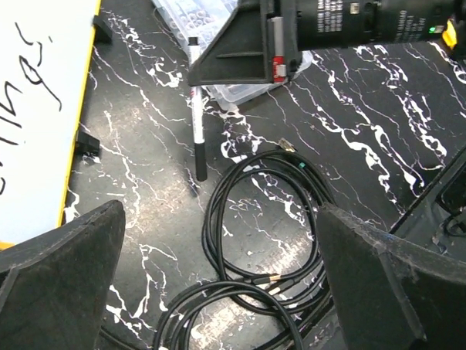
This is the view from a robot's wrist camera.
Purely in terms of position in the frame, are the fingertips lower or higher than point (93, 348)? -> higher
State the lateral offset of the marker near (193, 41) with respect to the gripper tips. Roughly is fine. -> left: 3 centimetres
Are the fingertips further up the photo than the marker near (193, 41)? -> no
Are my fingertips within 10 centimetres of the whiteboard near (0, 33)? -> no
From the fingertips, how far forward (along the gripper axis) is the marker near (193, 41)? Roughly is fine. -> 23 centimetres
